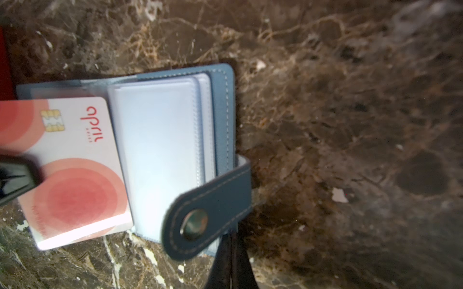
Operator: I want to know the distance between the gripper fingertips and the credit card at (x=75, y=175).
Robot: 98 mm.
